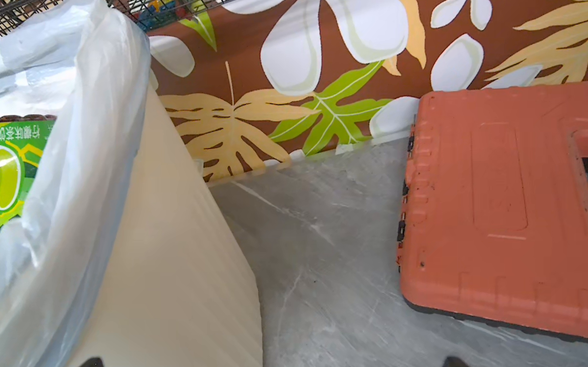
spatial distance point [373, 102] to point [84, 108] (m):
0.422
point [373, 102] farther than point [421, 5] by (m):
0.085
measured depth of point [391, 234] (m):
0.401
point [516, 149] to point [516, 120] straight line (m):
0.041
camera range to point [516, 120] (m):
0.386
